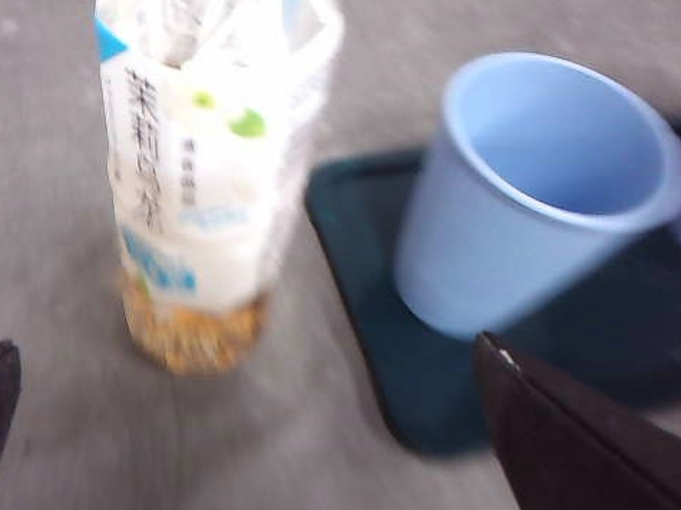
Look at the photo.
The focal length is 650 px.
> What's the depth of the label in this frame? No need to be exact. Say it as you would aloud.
one hundred fifty-nine millimetres
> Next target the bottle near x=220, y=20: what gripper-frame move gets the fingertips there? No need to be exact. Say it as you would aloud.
left by eight millimetres; up by fifty-seven millimetres; forward by forty-seven millimetres
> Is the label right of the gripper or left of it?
left
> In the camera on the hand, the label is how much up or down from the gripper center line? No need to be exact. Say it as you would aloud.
up by thirty millimetres
